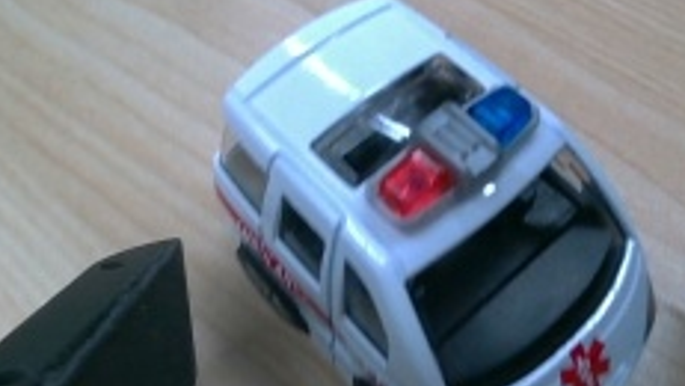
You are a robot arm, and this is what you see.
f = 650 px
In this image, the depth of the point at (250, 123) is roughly 8 cm.
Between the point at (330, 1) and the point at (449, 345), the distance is 9 cm.
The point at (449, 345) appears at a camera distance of 7 cm.
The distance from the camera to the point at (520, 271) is 8 cm.
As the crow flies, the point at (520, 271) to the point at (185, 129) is 7 cm.
